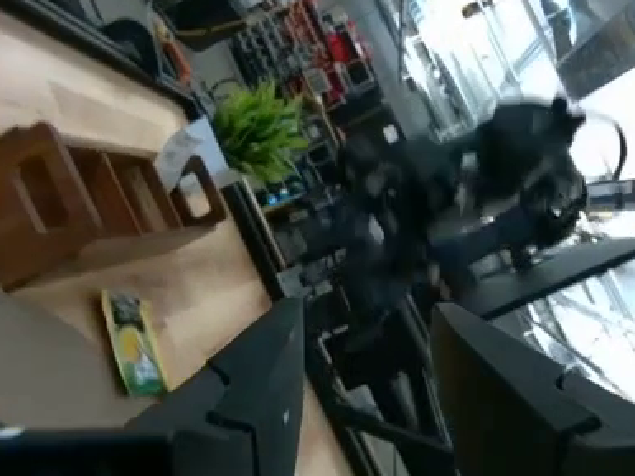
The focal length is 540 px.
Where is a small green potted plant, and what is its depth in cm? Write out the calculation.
Pixel: (258, 117)
Opposite edges: (251, 90), (272, 181)
Apparent size = sqrt((272 - 251)**2 + (181 - 90)**2) = 93 px
Actual size ~ 11.5 cm
Distance from the camera = focal length * actual size / apparent size = 540 * 11.5 / 93 = 66.8 cm
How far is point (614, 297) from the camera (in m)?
4.047
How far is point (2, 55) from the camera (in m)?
0.403
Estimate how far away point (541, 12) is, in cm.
411.2
